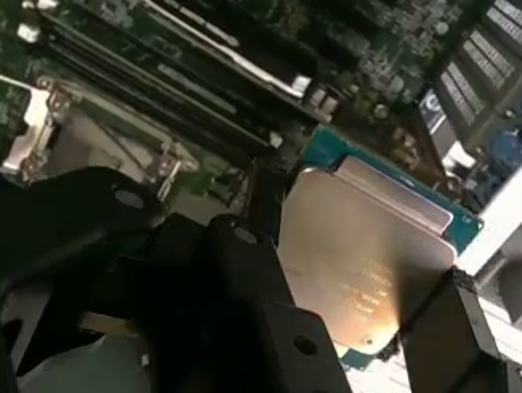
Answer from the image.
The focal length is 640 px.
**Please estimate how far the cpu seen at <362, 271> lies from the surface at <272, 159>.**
255 mm

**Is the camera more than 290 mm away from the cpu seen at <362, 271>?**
no

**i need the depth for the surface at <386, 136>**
383 mm

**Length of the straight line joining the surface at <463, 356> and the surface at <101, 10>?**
315 mm

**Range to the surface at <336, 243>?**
145 mm

